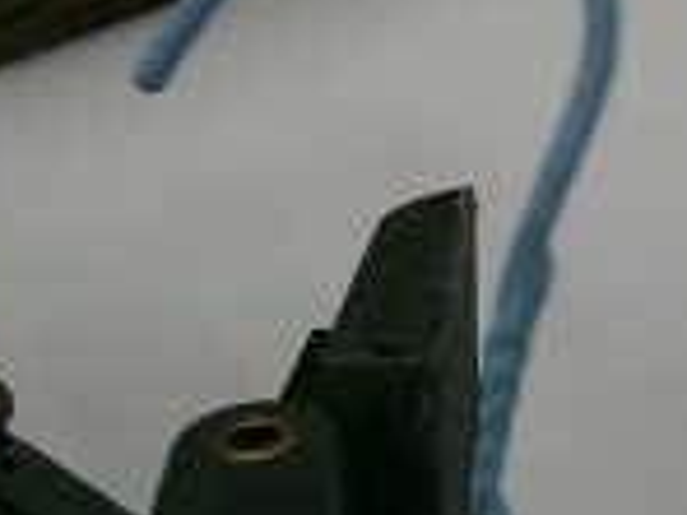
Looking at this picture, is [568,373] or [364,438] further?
[568,373]

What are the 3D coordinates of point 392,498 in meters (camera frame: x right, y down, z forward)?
(0.004, 0.018, 0.077)

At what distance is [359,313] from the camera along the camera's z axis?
0.083 m

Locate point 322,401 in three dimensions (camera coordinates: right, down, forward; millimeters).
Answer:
(-1, 11, 77)

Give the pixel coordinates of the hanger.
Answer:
(512, 327)

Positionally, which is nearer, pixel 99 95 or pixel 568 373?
pixel 568 373

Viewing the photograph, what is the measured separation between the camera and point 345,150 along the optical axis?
0.335m

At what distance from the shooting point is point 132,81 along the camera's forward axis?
376mm

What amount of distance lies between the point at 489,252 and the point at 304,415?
0.225 meters

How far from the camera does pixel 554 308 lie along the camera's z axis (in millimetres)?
277

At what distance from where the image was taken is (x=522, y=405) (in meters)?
0.258

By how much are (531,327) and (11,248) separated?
0.529 feet

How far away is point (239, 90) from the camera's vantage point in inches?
14.34

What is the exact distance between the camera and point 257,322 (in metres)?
0.293

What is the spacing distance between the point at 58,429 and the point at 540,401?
124 millimetres

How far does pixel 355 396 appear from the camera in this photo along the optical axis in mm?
76

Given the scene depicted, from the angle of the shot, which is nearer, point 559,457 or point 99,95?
point 559,457

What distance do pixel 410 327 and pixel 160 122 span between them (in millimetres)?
292
